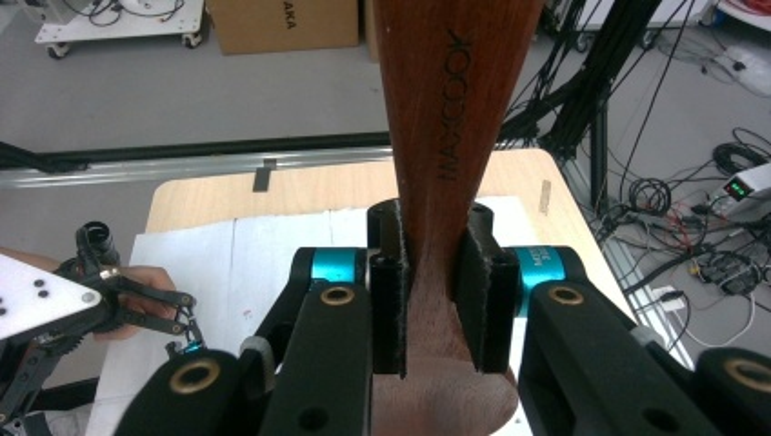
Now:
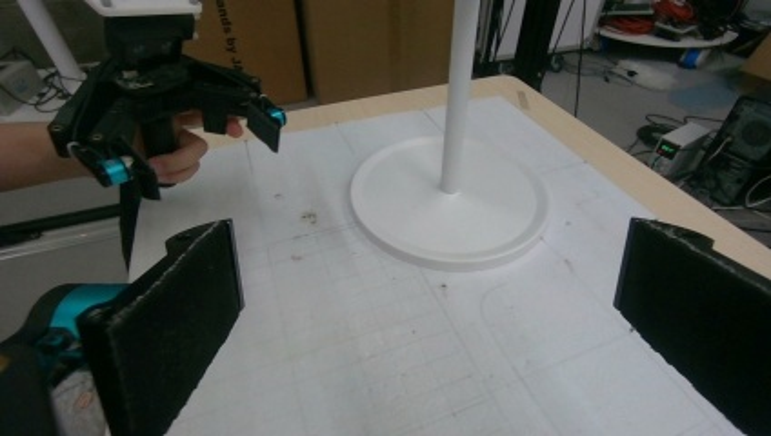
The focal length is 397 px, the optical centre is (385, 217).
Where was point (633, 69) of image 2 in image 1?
[742, 61]
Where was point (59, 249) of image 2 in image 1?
[101, 184]
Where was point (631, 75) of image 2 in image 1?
[737, 69]
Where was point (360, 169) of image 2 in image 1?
hidden
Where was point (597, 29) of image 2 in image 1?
[715, 1]
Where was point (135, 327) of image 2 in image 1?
on the gripper
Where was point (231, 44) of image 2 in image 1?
out of view
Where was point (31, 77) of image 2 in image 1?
out of view
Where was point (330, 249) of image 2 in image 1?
hidden
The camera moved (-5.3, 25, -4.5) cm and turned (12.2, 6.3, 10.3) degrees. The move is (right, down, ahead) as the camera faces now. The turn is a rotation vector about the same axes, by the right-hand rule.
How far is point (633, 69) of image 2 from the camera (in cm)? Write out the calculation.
Same point in image 1: (742, 61)
Lens distortion: small
Without the rotation = (742, 61) rotated by (-12.2, -6.3, -10.3) degrees = (629, 112)
Disparity in y = 112 - 69 = 43 px
Pixels from centre = 112 - 217 = -105 px
Depth = (focal length * move down - pixels from centre * move ahead) / disparity = (397 * 25 - (-105) * (-4.5)) / 43 = (9925 - 472.5) / 43 = 9452.5 / 43 = 219.8 cm
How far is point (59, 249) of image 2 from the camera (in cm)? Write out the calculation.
Same point in image 1: (101, 184)
Lens distortion: small
Without the rotation = (101, 184) rotated by (-12.2, -6.3, -10.3) degrees = (29, 331)
Disparity in y = 331 - 249 = 82 px
Pixels from centre = 331 - 217 = 114 px
Depth = (focal length * move down - pixels from centre * move ahead) / disparity = (397 * 25 - 114 * (-4.5)) / 82 = (9925 - (-513)) / 82 = 10438 / 82 = 127.3 cm
